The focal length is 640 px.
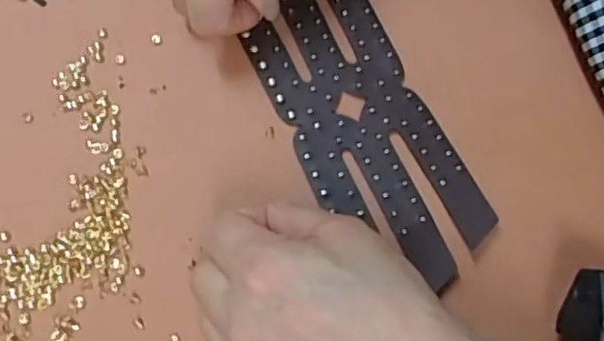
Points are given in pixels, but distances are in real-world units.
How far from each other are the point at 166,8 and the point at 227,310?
169 millimetres

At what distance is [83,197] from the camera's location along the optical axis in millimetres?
305

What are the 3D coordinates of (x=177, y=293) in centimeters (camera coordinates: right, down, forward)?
(-5.7, 5.6, 29.5)

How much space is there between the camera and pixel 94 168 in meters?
0.308

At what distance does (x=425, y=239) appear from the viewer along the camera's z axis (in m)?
0.298

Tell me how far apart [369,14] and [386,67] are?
0.030 metres

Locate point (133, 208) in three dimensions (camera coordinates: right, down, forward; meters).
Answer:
(-0.081, 0.018, 0.305)

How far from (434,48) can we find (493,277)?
0.369 ft

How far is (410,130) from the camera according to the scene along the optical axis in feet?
1.027

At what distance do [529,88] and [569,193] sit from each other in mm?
53

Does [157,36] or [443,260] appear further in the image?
[157,36]

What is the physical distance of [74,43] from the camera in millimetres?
323

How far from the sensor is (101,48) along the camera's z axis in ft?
1.061

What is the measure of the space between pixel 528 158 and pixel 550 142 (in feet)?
0.043

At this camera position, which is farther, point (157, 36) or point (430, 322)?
point (157, 36)

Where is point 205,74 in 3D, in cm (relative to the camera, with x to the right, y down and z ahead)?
(-5.0, -4.9, 32.3)

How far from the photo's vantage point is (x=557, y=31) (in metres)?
0.304

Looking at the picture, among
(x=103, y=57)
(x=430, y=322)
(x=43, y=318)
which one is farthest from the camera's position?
(x=103, y=57)

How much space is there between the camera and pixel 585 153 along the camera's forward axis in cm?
30.9

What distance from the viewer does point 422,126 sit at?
0.314 m

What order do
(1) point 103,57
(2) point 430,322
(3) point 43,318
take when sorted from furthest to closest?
(1) point 103,57, (3) point 43,318, (2) point 430,322

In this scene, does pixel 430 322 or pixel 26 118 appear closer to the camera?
pixel 430 322

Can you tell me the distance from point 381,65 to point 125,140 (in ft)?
0.439
